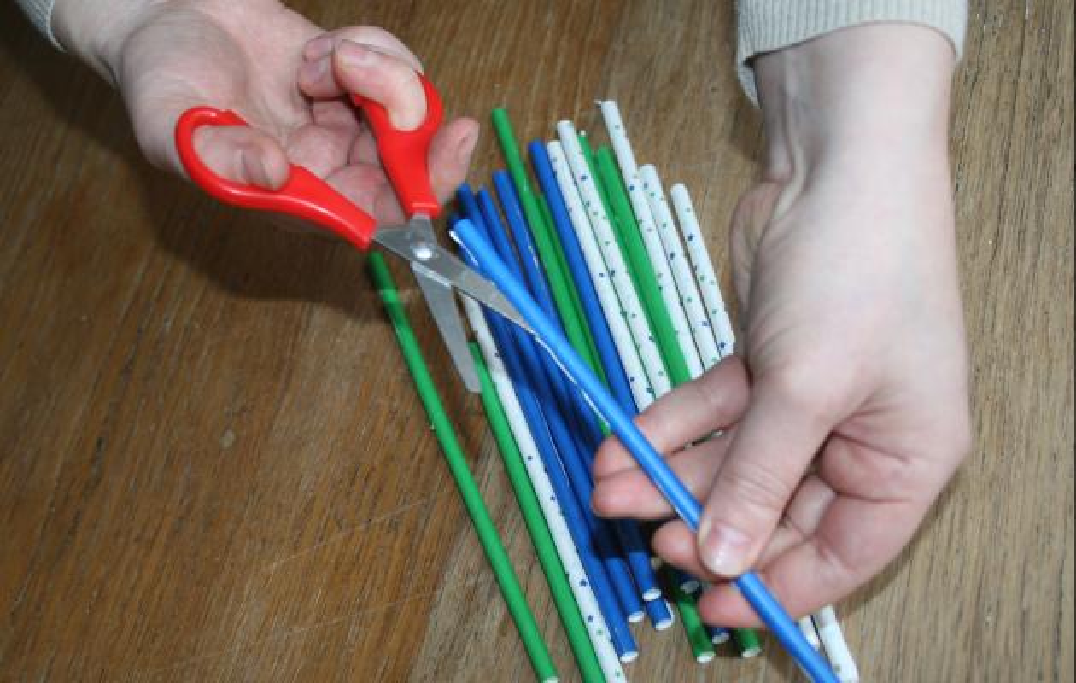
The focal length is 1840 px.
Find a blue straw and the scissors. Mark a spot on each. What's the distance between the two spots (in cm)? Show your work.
Blue straw: pixel (557, 475), depth ≈ 68.2 cm
Scissors: pixel (361, 224), depth ≈ 61.3 cm
Difference in the image plane ≈ 11.1 cm
Depth difference = 68.2 - 61.3 = 6.9 cm
Total distance = √(difference in the image plane² + depth difference²) = √(11.1² + 6.9²) = 13.1 cm
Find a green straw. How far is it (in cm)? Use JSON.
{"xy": [543, 241], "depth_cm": 71.8}
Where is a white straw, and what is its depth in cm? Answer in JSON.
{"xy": [651, 236], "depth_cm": 70.8}
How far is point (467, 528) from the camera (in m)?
0.690
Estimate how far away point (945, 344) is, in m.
0.565
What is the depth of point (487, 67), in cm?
76.9
